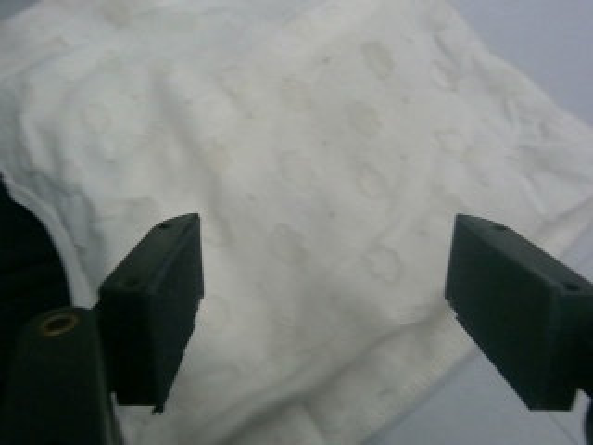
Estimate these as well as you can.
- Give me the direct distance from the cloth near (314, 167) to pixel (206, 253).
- Approx. 0.062 metres
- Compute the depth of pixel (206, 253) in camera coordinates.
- Approx. 0.173 metres
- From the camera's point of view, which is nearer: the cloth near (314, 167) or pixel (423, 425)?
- Pixel (423, 425)
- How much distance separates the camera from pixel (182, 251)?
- Approx. 0.088 metres
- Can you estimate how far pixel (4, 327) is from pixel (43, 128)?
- Approx. 0.098 metres
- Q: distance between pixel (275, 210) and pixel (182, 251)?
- Approx. 0.095 metres
